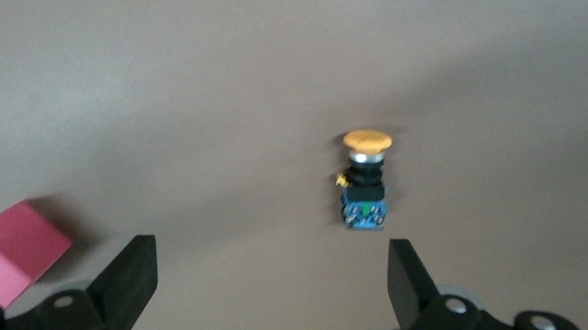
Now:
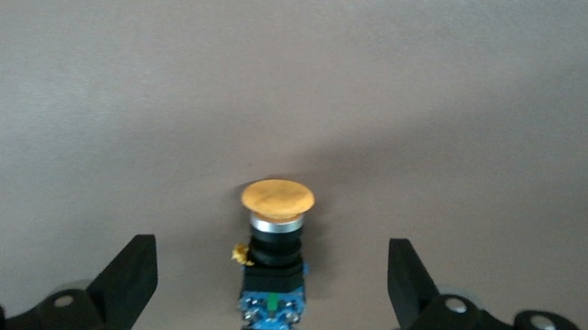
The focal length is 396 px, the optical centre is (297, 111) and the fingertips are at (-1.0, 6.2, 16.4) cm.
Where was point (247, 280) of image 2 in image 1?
[348, 194]
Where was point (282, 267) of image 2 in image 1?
[372, 185]
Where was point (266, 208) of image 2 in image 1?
[363, 146]
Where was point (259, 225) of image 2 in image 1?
[356, 158]
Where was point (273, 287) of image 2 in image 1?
[367, 198]
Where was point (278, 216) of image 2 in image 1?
[370, 150]
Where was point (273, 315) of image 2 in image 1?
[366, 218]
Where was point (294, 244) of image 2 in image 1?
[378, 171]
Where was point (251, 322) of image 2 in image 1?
[351, 224]
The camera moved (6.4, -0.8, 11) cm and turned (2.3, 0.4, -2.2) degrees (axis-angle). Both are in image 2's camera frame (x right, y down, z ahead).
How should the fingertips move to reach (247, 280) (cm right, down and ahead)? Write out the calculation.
Same point in image 1: (348, 194)
Lens distortion: small
Without the rotation = (348, 194) rotated by (-2.3, -0.4, 2.2) degrees = (342, 213)
Disparity in x = 342 - 247 = 95 px
Pixels from centre = 342 - 297 = 45 px
Depth = (focal length · move right - pixels from centre · move ahead) / disparity = (396 · 6.4 - 45 · 11) / 95 = (2534.4 - 495) / 95 = 2039.4 / 95 = 21.5 cm
Right of the camera ≈ -2.8 cm
Down from the camera ≈ 9.3 cm
Offset = (right, down, depth) - fingertips = (-2.8, 9.3, 21.5) - (-1.0, 6.2, 16.4) = (-1.8, 3.1, 5.1) cm
Would the fingertips close on that exact spot? no
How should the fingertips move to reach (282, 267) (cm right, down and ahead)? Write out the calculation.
Same point in image 1: (372, 185)
Lens distortion: small
Without the rotation = (372, 185) rotated by (-2.3, -0.4, 2.2) degrees = (367, 204)
Disparity in x = 367 - 282 = 85 px
Pixels from centre = 367 - 297 = 70 px
Depth = (focal length · move right - pixels from centre · move ahead) / disparity = (396 · 6.4 - 70 · 11) / 85 = (2534.4 - 770) / 85 = 1764.4 / 85 = 20.8 cm
Right of the camera = (x - centre x) · depth / focal length = (282 - 297) · 20.8 / 396 = -0.8 cm
Down from the camera = (y - centre y) · depth / focal length = (267 - 111) · 20.8 / 396 = 8.2 cm
Offset = (right, down, depth) - fingertips = (-0.8, 8.2, 20.8) - (-1.0, 6.2, 16.4) = (0.2, 2.0, 4.4) cm
Would the fingertips close on that exact spot? no
